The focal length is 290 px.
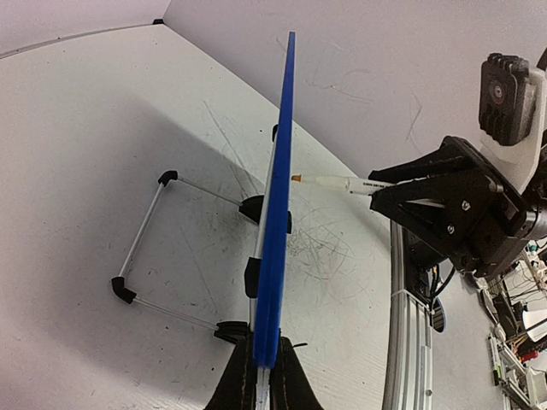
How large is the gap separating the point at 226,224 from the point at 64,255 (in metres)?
0.184

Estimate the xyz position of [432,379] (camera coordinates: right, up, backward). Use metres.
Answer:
(0.273, -0.297, -0.362)

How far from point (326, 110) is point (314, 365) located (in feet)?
1.693

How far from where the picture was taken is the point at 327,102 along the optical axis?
0.612 m

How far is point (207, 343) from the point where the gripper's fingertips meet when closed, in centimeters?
17.2

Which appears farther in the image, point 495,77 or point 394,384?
point 394,384

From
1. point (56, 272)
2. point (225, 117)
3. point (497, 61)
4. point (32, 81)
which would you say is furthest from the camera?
point (225, 117)

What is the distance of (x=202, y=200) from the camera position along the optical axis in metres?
0.341

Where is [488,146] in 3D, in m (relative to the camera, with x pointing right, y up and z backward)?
(0.153, 0.036, -0.157)

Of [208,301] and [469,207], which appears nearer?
[469,207]

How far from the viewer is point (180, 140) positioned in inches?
14.94

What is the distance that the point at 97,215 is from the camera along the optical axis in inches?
9.77

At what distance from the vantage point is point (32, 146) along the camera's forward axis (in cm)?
23.9

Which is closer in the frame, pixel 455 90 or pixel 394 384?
pixel 394 384

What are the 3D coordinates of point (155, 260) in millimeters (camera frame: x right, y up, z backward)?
(-105, -58, -260)

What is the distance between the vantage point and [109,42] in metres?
0.427

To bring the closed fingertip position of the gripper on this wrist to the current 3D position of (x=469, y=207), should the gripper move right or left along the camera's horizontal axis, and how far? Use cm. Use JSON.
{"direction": "right", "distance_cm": 13.4}

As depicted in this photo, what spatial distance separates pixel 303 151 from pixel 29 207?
47.3 cm

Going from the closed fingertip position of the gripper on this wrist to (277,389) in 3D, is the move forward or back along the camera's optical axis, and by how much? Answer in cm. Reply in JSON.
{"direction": "back", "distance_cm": 2.7}

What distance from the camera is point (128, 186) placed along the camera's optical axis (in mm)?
289

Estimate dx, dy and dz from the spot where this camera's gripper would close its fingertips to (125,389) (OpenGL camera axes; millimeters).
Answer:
(-109, -94, -79)

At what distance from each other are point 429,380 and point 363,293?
18.9 centimetres

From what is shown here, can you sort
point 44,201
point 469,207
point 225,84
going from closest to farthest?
1. point 469,207
2. point 44,201
3. point 225,84

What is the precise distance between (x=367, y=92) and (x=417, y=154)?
0.183m

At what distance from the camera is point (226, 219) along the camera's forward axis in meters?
0.344

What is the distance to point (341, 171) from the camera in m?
0.613

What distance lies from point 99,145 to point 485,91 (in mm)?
367
